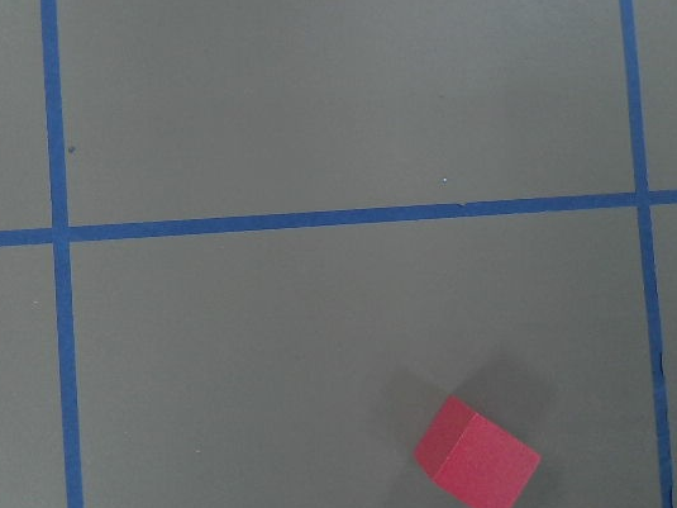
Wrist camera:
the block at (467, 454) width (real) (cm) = 7
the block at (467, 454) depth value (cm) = 36
